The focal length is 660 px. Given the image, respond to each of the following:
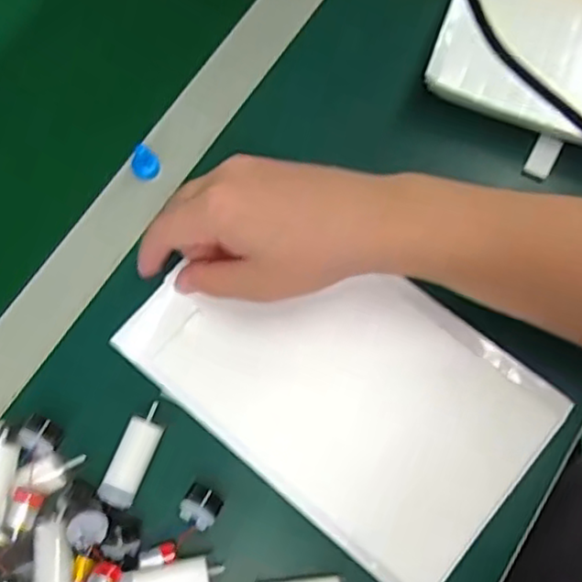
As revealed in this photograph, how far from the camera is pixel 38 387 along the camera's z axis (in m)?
0.383

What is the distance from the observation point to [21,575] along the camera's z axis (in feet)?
1.084

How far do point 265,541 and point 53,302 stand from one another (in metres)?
0.200

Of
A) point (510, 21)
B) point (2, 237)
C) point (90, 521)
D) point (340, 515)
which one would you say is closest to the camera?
point (90, 521)

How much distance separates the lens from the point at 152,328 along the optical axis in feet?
1.313

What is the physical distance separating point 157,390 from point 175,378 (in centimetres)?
1.4

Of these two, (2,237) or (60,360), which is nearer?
(60,360)

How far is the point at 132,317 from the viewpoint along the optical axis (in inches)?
15.93

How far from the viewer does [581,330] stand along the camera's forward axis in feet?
1.212

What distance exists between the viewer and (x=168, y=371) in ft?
1.284

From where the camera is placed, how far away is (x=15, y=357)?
15.77 inches

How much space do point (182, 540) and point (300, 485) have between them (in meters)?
0.075

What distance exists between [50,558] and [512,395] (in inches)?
11.03

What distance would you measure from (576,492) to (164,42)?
0.557 m

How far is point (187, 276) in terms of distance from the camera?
0.396m

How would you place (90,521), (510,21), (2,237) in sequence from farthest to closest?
(2,237) > (510,21) > (90,521)

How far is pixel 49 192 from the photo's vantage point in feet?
2.166

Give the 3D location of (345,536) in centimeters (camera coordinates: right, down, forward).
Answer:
(3.1, 14.0, 36.6)

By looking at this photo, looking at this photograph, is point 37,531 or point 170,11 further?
point 170,11

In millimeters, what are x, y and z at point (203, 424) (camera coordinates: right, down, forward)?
(-52, 80, 386)

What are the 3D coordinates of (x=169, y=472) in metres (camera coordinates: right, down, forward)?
(-0.072, 0.107, 0.379)

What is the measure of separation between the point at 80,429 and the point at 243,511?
0.109 meters

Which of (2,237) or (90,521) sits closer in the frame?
(90,521)
